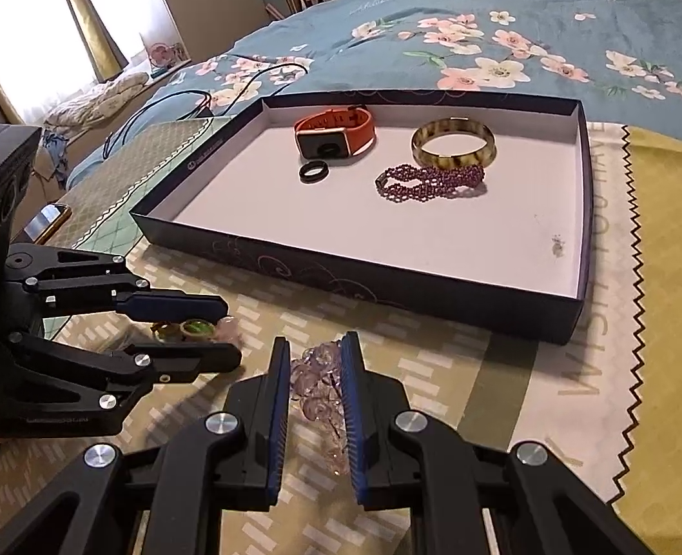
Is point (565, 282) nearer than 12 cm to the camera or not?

No

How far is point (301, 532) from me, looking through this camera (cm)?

13 cm

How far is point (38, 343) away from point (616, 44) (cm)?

101 cm

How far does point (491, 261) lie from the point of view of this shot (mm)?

196 mm

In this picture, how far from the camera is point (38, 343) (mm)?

134 mm

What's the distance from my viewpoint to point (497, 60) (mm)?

508 mm

